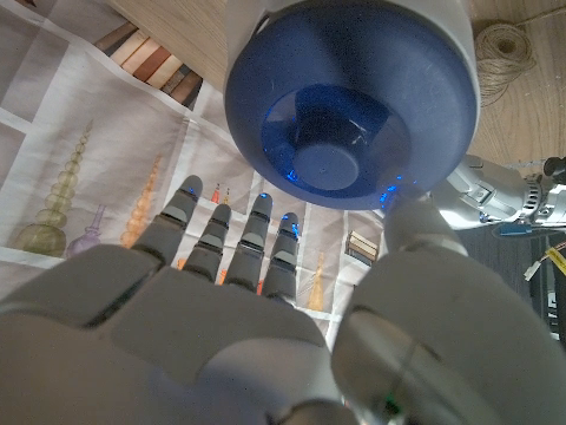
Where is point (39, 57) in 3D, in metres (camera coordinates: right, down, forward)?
(-0.354, -0.208, 0.362)

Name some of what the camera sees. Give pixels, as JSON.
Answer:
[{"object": "lid", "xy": [350, 104]}]

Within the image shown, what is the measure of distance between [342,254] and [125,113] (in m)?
0.624

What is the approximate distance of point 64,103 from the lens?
15.02 inches

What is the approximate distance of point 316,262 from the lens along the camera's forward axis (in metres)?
0.712

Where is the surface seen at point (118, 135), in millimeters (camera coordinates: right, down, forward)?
(-281, -121, 431)

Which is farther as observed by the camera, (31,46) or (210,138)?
(210,138)

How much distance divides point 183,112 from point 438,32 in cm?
48.7

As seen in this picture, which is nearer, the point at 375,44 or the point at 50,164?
the point at 375,44

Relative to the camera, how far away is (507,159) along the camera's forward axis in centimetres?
61.0

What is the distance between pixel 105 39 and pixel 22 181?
9.74 inches

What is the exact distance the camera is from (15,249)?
331mm

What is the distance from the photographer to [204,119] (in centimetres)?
54.7

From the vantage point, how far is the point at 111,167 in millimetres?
420

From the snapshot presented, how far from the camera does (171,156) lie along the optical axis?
488mm

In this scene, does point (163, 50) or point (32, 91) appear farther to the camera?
point (163, 50)

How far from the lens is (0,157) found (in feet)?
1.077

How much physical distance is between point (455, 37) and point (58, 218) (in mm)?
482
